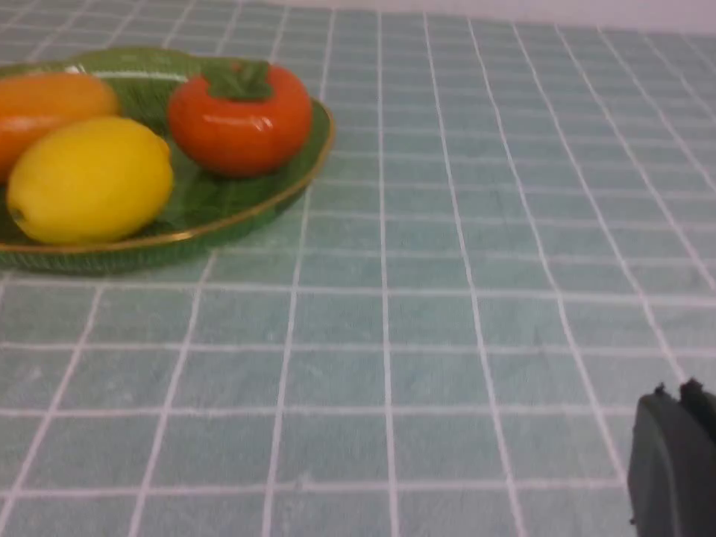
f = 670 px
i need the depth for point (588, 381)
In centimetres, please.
approx. 31.6 centimetres
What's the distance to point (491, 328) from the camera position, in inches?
approx. 13.6 inches
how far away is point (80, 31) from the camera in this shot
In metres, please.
approx. 0.632 metres
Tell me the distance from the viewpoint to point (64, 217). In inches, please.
approx. 13.3 inches
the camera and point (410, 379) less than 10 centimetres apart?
no
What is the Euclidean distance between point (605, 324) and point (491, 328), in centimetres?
approx. 6.3 centimetres
